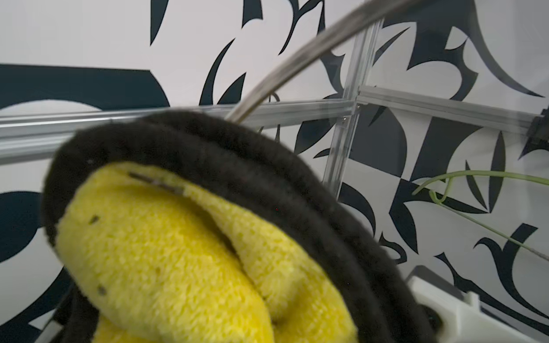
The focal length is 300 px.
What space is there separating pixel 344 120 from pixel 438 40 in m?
0.211

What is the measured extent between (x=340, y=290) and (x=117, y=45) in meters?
0.355

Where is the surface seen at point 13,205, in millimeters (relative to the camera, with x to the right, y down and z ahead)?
(-283, 34, 281)

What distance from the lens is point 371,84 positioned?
70.3 centimetres

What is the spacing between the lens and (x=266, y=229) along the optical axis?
0.232ft

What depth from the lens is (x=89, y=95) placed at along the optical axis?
12.35 inches

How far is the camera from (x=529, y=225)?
564 millimetres

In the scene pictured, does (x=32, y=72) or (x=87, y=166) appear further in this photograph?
(x=32, y=72)

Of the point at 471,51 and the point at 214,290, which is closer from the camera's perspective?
the point at 214,290

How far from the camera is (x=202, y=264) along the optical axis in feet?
0.225

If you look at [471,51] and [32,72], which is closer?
[32,72]

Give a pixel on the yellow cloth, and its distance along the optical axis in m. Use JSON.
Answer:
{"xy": [189, 271], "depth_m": 0.067}

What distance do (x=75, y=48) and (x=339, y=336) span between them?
1.155 ft

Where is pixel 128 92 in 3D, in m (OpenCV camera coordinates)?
(-0.179, -0.089, 0.346)

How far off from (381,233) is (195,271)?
0.717m

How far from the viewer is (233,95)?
18.56 inches

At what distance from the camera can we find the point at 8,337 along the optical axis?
1.010 ft

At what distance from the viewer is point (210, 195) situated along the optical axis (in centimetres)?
7.0
